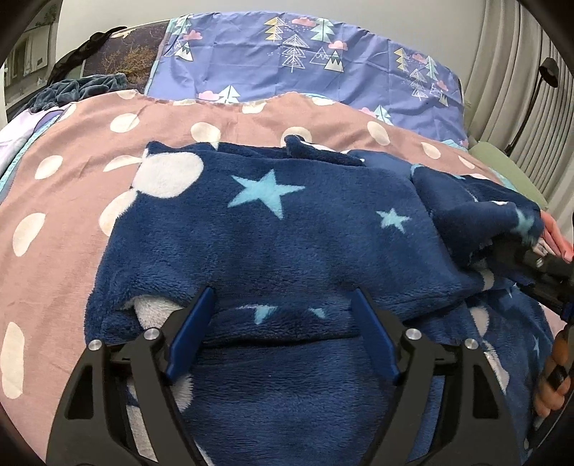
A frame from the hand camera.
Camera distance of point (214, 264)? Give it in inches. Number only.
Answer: 4
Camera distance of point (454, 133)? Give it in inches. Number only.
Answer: 30
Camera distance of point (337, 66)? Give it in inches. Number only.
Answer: 27
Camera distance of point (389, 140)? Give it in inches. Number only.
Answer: 18
